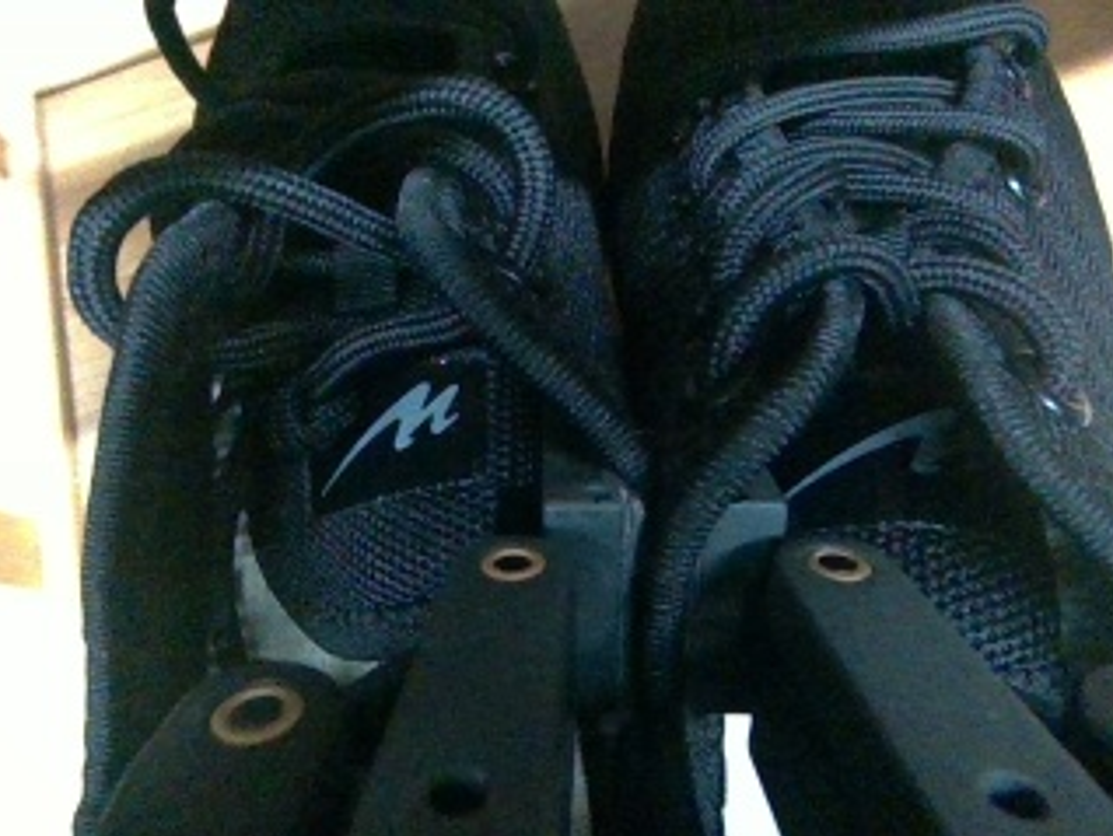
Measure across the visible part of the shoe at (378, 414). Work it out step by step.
True span ~ 6.0 cm
Endpoints: (104, 418), (626, 411)
Span in the image = sqrt((626 - 104)**2 + (418 - 411)**2) = 522 px
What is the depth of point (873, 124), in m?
0.10
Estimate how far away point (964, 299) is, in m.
0.09
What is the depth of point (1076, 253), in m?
0.10
